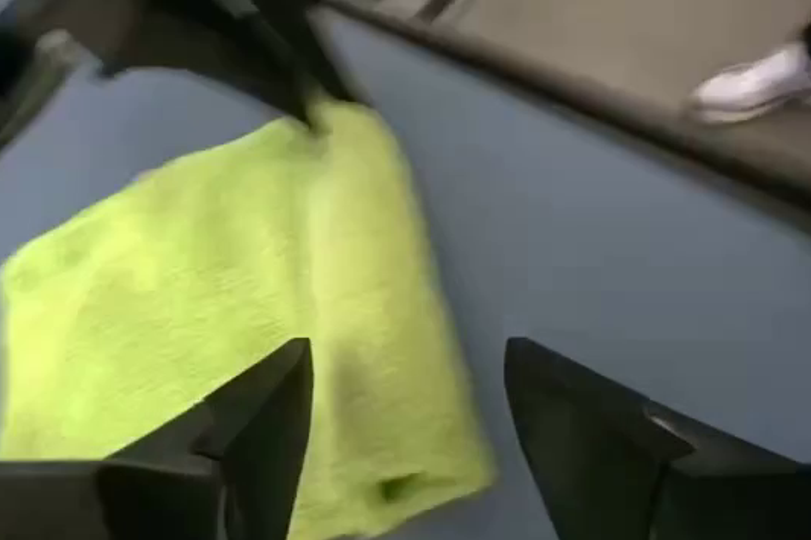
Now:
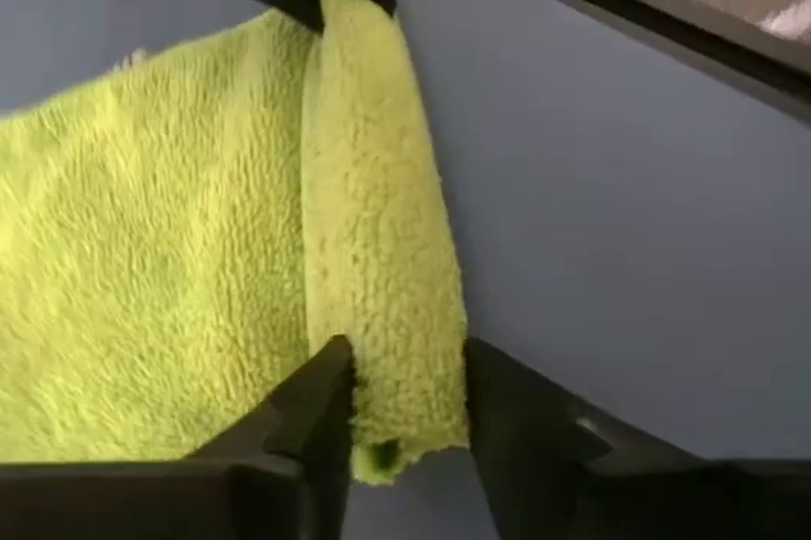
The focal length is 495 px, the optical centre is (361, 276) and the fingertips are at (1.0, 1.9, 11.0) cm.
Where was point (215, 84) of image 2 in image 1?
[223, 192]
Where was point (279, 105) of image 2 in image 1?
[283, 206]
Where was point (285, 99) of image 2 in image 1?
[289, 200]
